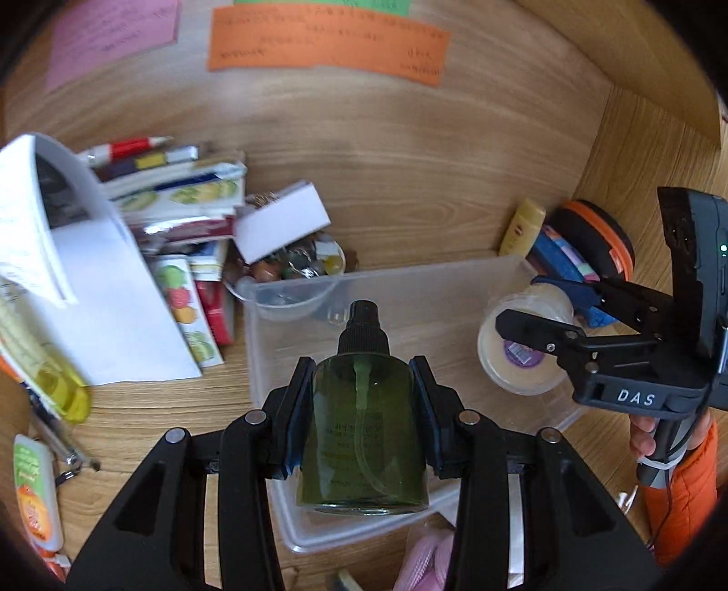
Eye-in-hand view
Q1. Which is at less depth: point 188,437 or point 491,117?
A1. point 188,437

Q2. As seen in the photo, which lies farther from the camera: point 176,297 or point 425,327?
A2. point 425,327

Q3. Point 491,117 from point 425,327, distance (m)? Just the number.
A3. 0.248

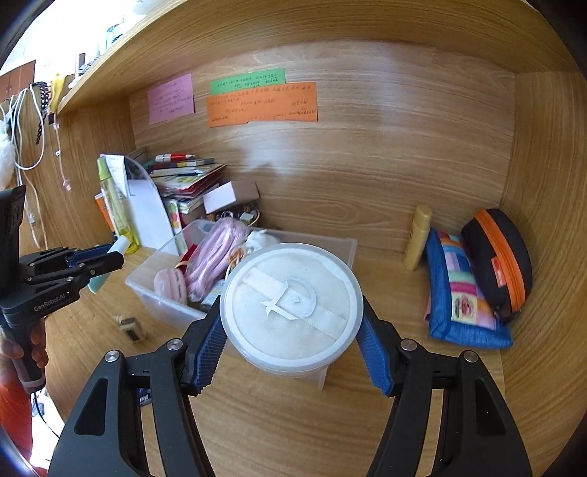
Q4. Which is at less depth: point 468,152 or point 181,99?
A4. point 468,152

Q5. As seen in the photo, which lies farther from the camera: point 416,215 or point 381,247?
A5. point 381,247

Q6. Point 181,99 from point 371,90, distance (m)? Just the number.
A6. 0.353

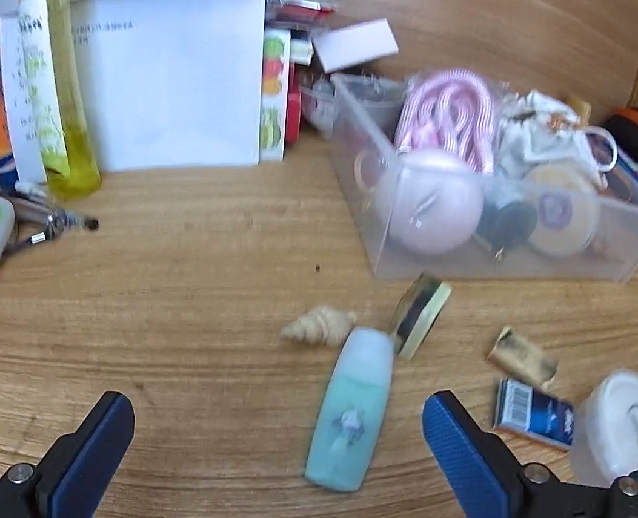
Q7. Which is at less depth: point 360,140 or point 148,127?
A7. point 360,140

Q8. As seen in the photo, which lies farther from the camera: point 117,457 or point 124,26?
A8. point 124,26

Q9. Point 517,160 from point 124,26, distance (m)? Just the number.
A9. 0.303

